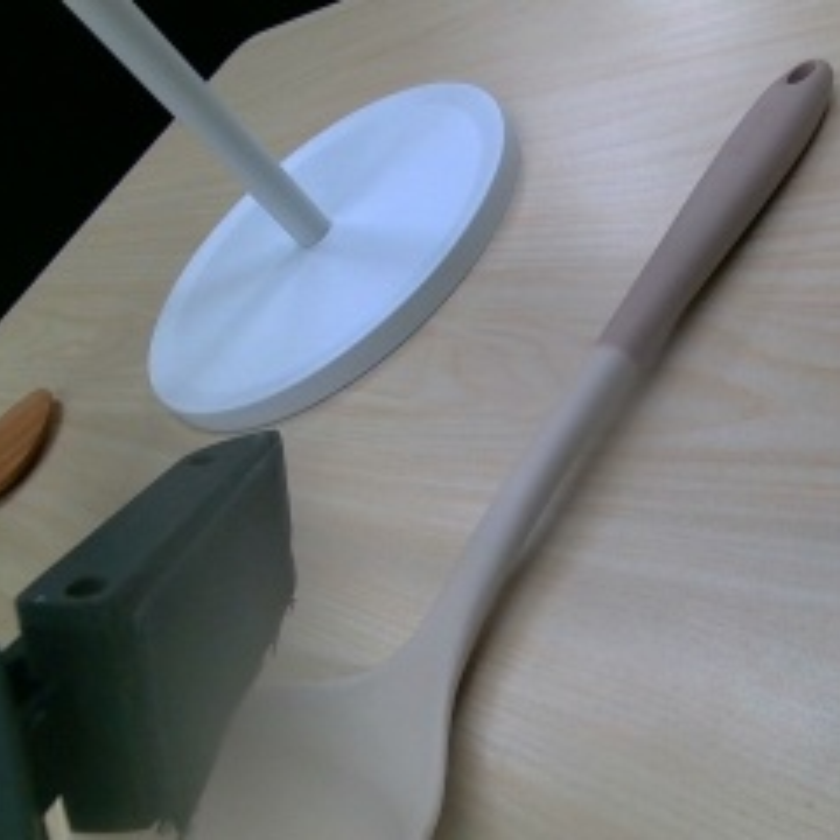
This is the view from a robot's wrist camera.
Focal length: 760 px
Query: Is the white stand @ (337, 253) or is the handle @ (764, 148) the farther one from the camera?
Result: the white stand
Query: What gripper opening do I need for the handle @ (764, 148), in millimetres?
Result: 19 mm
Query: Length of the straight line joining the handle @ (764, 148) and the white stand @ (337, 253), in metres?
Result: 0.192 m
